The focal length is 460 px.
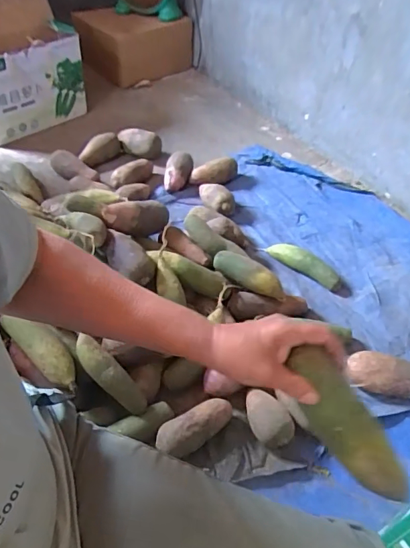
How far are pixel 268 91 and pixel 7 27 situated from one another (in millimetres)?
813

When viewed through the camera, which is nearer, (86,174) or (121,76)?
(86,174)

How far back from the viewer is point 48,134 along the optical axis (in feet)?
4.775

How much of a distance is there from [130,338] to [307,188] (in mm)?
1095

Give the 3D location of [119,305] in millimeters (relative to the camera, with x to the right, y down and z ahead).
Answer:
(-77, 29, 414)

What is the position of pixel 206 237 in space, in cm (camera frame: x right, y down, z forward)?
(0.3, -8.2, 106.1)

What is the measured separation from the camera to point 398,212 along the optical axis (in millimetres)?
1353

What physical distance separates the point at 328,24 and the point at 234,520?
1352 mm

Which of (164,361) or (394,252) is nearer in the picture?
(164,361)

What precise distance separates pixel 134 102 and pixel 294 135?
0.566 metres

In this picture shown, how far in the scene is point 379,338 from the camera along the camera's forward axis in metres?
1.047

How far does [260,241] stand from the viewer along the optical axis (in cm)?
124.4

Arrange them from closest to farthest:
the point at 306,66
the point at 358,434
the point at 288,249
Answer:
the point at 358,434 < the point at 288,249 < the point at 306,66

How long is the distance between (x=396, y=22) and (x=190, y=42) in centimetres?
74.4

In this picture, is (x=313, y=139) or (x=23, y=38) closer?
(x=23, y=38)

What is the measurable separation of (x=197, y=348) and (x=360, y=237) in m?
0.970

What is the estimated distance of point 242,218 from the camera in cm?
129.0

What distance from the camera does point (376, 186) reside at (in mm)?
1410

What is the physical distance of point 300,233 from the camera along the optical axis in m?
1.270

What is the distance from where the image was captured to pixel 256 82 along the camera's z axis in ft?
5.340

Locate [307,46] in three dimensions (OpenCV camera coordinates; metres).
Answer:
(0.297, -0.658, 1.410)

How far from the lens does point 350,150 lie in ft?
4.767

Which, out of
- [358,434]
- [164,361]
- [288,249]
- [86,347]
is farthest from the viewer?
[288,249]
